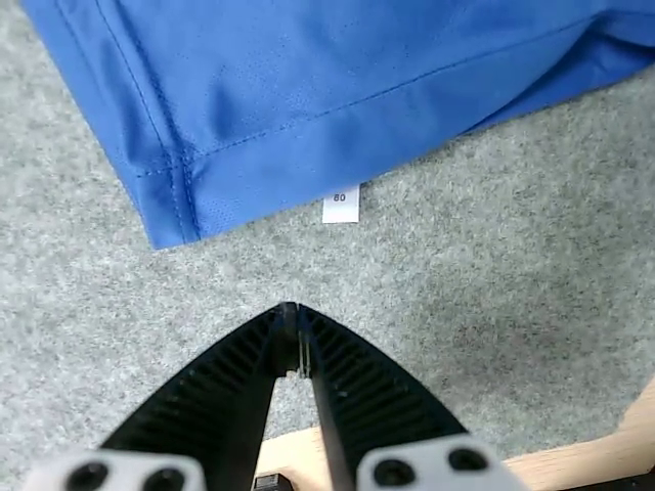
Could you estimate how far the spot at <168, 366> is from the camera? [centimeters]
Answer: 21.2 cm from the camera.
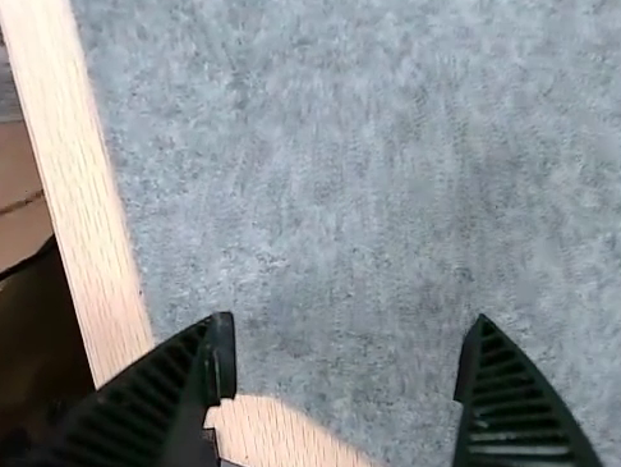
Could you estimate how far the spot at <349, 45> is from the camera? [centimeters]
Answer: 15.9 cm from the camera.
